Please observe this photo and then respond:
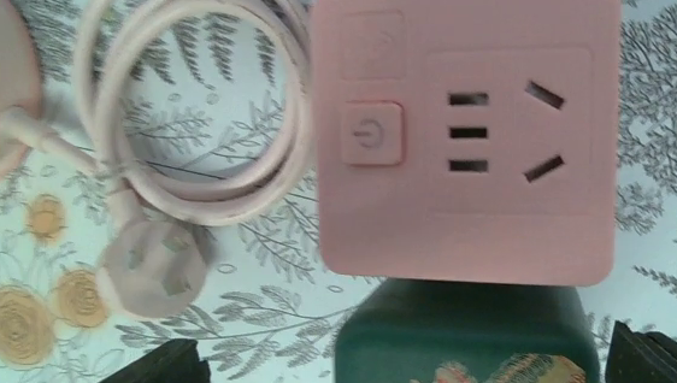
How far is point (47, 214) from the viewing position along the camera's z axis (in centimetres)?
24.5

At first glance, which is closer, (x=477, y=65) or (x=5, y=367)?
(x=477, y=65)

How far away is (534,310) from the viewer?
0.363 feet

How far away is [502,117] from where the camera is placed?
9.4 centimetres

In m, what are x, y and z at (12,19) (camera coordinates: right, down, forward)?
(-0.132, -0.070, 0.228)

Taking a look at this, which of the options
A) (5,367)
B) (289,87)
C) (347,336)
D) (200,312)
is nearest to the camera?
(347,336)

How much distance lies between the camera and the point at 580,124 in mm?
89

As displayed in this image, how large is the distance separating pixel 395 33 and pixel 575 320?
7.2 cm

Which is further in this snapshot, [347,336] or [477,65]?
[347,336]

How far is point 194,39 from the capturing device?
0.687 ft

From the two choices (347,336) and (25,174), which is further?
(25,174)

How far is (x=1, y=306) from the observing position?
10.28 inches

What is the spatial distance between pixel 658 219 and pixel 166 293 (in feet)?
0.580

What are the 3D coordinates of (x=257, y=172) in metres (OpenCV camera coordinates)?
(-0.030, -0.007, 0.201)

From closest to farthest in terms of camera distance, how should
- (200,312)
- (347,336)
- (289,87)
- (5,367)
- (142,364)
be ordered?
(142,364) < (347,336) < (289,87) < (200,312) < (5,367)

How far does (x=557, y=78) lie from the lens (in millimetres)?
90

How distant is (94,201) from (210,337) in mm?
76

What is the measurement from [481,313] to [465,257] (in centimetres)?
1.9

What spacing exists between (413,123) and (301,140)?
9.4cm

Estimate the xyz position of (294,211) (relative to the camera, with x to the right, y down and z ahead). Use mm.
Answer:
(-16, 8, 206)

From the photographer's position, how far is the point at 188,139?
0.710ft

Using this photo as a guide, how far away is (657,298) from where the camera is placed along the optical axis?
0.166 metres

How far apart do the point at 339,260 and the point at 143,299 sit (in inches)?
4.50
